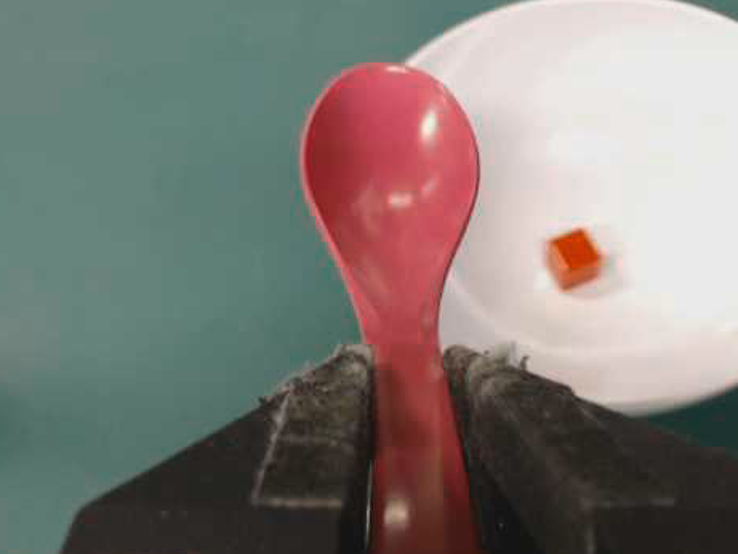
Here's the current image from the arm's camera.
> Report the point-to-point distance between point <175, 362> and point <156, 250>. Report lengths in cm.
About 5.1 cm apart.
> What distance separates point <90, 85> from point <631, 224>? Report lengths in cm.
Roughly 23.6 cm in a straight line.
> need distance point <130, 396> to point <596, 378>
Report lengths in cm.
Estimated: 16.3 cm.
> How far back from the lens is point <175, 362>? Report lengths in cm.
Point <175, 362> sits about 37.7 cm away.
